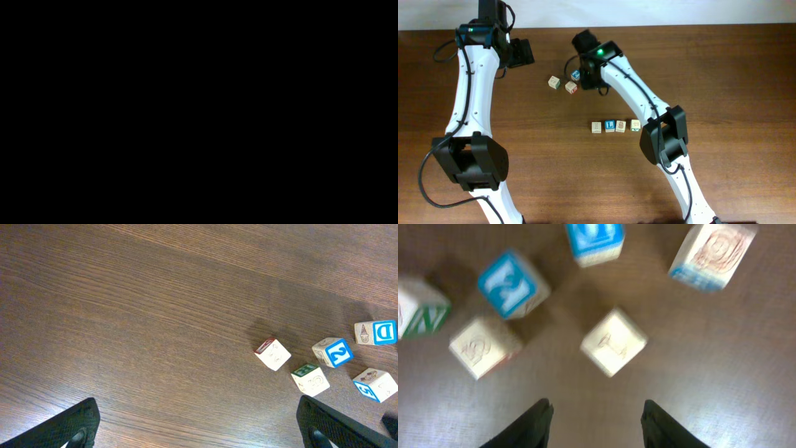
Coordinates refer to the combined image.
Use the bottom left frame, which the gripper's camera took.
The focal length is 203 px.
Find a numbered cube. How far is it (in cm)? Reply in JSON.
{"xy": [333, 352], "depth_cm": 26.3}
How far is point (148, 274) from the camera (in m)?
0.290
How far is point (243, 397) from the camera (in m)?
0.296
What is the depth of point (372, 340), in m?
0.264
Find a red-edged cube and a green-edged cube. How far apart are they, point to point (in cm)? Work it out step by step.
Red-edged cube: at (272, 354), depth ≈ 26.3 cm
Green-edged cube: at (310, 379), depth ≈ 26.4 cm
Difference across the image ≈ 6.1 cm
Depth difference = 26.4 - 26.3 = 0.1 cm
Straight-line distance = √(difference across the image² + depth difference²) = √(6.1² + 0.1²) = 6.1 cm
